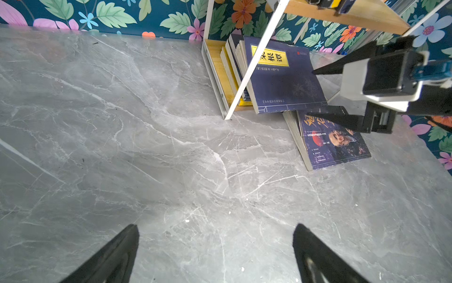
Prompt: In the camera image, with column numbers increasing rightward, does the purple-blue portrait book @ [335, 142] have a larger or smaller column number than the gripper?
Response: larger

Prompt: Suppose the photo fades out column by column, beginning on the left. Is the purple-blue portrait book @ [335, 142] gone before the middle of the picture?
Response: no

Prompt: Using screen coordinates where y increases downward, is the dy needed to move a cursor from the navy book @ [284, 81] to the purple-blue portrait book @ [335, 142] negative or positive?
Response: positive

